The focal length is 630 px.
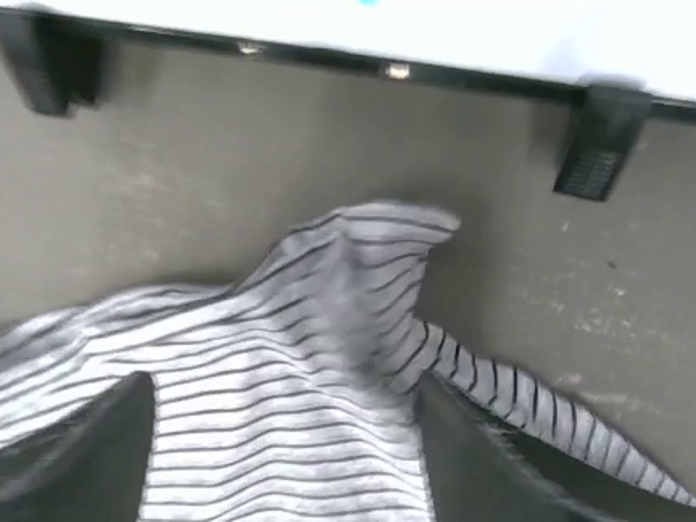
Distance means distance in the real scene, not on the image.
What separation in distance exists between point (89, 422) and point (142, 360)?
11.4cm

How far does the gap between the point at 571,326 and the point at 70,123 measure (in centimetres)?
16.5

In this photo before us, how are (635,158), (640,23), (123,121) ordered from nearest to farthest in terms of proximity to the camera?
(640,23) < (635,158) < (123,121)

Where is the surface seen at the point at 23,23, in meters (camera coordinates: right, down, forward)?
(-0.082, -0.060, 0.156)

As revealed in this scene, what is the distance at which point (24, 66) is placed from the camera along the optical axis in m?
0.16

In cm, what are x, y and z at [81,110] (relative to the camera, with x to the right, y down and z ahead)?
(-8.4, -4.7, 19.6)

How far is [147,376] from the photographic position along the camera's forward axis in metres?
0.14

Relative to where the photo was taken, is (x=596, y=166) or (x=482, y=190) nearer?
(x=596, y=166)

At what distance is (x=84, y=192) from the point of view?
0.663 feet

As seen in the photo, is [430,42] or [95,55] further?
[95,55]

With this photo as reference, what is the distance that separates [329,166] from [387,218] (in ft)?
0.07

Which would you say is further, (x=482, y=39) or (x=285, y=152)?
(x=285, y=152)

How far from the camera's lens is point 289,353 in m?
0.20

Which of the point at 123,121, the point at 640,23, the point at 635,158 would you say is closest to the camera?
the point at 640,23

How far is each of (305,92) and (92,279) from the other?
0.10 metres

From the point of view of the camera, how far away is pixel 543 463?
92 millimetres

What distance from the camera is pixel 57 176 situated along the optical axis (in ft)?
0.66

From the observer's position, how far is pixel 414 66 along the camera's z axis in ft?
0.52

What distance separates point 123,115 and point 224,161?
3.6 cm

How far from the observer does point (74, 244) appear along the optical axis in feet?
0.68

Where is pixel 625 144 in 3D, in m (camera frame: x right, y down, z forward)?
(0.063, -0.026, 0.149)

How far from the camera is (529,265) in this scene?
0.18 meters

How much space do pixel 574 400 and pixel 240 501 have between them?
0.387ft
